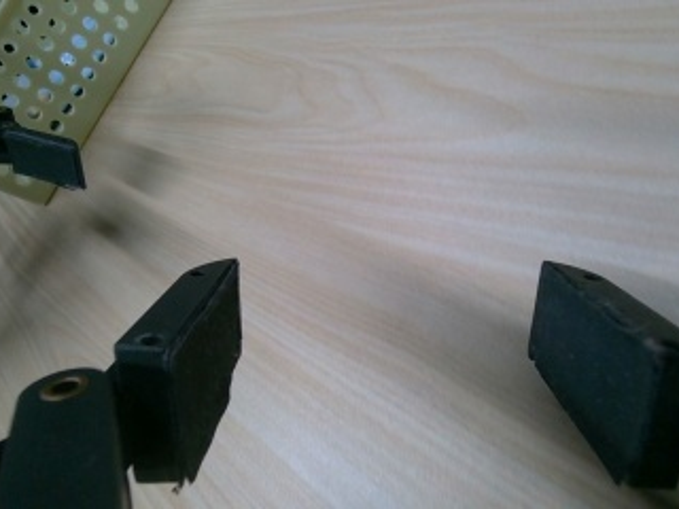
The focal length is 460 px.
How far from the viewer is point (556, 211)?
12.8 centimetres

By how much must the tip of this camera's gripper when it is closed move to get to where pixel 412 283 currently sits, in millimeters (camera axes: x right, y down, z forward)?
(14, 0, 34)

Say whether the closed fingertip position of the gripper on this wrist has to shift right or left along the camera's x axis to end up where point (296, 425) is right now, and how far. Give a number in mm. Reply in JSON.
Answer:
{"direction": "left", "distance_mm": 23}

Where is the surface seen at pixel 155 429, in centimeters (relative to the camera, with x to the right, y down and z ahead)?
(-2.7, 2.6, 6.8)

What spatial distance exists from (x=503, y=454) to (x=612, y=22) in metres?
0.130

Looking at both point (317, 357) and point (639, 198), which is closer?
point (639, 198)

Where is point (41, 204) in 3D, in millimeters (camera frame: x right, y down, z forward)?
(-231, -39, 355)

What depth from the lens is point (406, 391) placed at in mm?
134

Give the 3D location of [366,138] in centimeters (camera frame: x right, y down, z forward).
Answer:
(1.0, -4.5, 18.1)

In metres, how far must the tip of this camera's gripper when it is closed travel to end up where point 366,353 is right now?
0.041

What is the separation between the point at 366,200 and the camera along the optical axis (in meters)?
0.169

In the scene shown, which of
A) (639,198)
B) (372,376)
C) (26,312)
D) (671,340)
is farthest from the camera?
(26,312)

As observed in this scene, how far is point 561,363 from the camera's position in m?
0.085

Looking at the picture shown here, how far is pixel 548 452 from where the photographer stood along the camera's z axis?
108mm

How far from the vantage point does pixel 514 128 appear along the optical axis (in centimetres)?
14.5

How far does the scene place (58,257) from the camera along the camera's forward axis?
30.2 centimetres

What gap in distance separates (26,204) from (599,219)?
412 mm

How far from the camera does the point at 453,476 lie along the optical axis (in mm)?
118

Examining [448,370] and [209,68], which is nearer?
[448,370]

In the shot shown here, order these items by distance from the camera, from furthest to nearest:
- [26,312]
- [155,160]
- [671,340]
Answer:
[26,312]
[155,160]
[671,340]

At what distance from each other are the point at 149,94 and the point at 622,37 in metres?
0.285

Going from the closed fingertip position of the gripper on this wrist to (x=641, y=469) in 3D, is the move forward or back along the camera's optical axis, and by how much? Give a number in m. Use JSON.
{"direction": "back", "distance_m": 0.046}

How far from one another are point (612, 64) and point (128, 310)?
0.747 feet

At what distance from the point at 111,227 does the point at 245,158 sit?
0.110 metres

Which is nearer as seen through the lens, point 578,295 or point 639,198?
point 578,295

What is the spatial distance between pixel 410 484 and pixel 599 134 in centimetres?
11.0

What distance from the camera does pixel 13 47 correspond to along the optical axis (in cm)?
32.5
